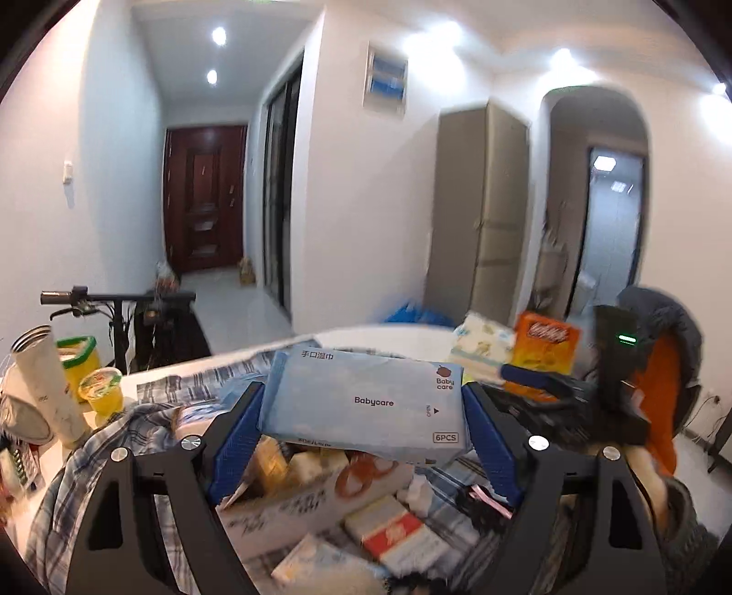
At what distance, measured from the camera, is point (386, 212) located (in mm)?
1735

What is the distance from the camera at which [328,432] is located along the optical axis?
9.5cm

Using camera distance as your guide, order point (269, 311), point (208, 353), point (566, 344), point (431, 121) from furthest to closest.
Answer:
point (269, 311) → point (431, 121) → point (208, 353) → point (566, 344)

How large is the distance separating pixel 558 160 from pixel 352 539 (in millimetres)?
3784

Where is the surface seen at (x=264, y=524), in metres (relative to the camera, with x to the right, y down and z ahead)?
(-0.080, 0.169, 0.162)

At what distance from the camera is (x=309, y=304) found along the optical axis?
5.616 feet

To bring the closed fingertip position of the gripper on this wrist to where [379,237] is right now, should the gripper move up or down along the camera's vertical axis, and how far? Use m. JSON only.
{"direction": "up", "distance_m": 0.498}

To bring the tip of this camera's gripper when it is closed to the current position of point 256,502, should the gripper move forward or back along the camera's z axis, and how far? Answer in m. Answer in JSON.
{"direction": "forward", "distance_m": 0.023}

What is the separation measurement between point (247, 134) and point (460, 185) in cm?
318.9

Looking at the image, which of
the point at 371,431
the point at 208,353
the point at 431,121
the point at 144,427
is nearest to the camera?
the point at 371,431

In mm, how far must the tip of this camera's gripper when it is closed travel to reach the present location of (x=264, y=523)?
157

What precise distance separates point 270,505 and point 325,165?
159.7 cm

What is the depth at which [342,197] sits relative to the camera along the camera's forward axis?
1557mm

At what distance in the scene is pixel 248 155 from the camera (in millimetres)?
3148

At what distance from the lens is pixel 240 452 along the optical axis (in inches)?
3.05

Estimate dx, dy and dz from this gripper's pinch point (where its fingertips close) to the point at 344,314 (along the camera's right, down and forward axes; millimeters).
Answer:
(-142, 1, 1733)

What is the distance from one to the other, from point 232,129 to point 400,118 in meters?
2.861

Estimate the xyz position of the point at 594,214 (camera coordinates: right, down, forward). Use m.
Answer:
(2.796, -1.156, 2.452)

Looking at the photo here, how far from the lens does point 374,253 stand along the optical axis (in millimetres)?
1799

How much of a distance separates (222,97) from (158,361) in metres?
3.482

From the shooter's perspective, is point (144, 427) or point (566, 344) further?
point (566, 344)

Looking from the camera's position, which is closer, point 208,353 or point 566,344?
point 566,344

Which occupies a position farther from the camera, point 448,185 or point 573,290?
point 573,290

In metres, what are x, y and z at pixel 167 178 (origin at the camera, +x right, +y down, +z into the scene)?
(-2.698, -1.780, 2.808)

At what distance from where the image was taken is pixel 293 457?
0.737ft

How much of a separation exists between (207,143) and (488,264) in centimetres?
378.8

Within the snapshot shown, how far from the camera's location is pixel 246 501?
152mm
